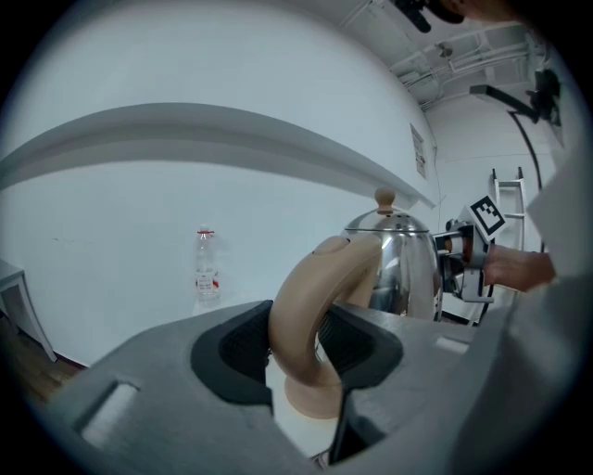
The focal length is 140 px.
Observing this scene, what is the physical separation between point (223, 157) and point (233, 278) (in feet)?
1.677

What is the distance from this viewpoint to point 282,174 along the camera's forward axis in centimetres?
60.2

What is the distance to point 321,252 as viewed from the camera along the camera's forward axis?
91 mm

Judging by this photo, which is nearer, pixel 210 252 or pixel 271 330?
pixel 271 330

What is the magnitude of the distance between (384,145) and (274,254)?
3.079ft

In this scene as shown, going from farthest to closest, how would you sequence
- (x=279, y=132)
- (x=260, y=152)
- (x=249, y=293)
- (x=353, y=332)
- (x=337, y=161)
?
(x=337, y=161), (x=249, y=293), (x=260, y=152), (x=279, y=132), (x=353, y=332)

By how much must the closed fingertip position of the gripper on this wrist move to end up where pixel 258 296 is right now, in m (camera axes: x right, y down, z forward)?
(-0.191, 0.228, 0.510)

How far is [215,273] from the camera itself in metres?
0.464

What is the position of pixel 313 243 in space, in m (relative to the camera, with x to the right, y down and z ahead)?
(0.087, 0.034, 0.719)

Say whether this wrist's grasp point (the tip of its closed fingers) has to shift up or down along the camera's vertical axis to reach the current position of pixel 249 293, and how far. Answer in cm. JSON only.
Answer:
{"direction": "down", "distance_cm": 20.8}

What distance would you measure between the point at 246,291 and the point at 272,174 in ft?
1.771

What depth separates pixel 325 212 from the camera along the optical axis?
28.70 inches

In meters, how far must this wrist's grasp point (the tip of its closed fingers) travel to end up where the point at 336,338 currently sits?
0.042

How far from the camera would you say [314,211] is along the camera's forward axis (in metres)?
0.699

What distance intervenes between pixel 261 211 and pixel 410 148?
4.546 ft

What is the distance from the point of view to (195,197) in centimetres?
45.9

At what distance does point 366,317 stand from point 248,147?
66.9 cm

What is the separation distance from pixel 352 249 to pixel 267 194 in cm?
55.7

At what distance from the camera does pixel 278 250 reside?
64.0 centimetres

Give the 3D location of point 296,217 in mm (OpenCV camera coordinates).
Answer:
(1, -93, 660)

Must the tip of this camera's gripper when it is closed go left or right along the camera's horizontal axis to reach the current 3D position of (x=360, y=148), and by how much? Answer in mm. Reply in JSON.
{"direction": "right", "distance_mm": 315}

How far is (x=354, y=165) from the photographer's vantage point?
73.5 centimetres

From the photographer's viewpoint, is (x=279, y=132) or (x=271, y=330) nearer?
(x=271, y=330)

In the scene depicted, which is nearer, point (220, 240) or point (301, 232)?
point (220, 240)

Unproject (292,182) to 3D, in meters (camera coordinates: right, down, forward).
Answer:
(-0.021, -0.256, 0.628)

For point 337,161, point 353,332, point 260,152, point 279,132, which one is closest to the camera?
point 353,332

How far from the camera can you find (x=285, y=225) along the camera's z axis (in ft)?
2.104
